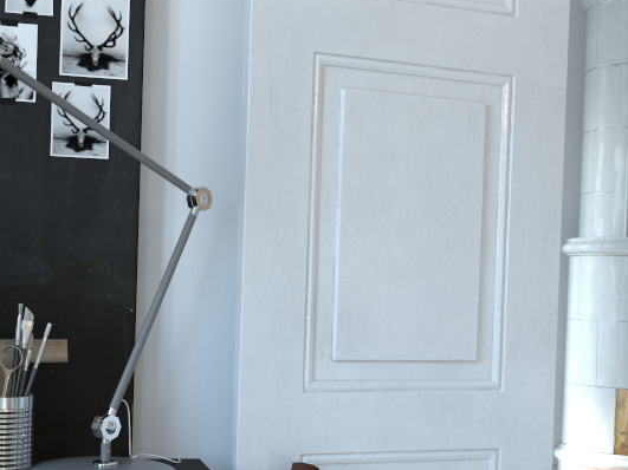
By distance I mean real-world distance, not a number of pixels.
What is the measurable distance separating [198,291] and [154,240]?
0.13 m

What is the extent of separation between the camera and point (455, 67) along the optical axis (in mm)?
2010

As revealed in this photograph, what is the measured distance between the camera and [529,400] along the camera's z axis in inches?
81.0

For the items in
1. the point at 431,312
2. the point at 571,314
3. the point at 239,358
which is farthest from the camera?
the point at 571,314

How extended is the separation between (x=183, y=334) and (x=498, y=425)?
2.07 feet

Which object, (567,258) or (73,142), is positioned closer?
(73,142)

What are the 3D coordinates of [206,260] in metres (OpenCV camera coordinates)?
(-0.20, 0.05, 1.98)

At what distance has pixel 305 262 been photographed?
1.87 m

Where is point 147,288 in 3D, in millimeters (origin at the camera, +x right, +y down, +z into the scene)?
(-313, 101, 1951)

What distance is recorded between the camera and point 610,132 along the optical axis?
17.0 feet

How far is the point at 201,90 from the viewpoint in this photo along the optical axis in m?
1.99

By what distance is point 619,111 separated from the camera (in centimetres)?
517

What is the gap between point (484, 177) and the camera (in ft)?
6.69

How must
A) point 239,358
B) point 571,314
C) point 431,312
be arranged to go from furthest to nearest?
1. point 571,314
2. point 431,312
3. point 239,358

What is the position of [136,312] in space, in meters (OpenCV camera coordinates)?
(-0.33, 0.14, 1.94)

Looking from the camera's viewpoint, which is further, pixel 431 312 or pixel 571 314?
pixel 571 314

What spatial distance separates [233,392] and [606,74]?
12.7 feet

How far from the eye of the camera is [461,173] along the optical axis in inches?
79.1

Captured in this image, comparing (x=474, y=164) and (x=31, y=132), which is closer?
(x=31, y=132)

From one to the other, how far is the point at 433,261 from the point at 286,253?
298 millimetres

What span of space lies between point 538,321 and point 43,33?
1080mm

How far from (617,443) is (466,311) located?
10.9 ft

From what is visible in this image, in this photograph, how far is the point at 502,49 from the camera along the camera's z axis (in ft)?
6.73
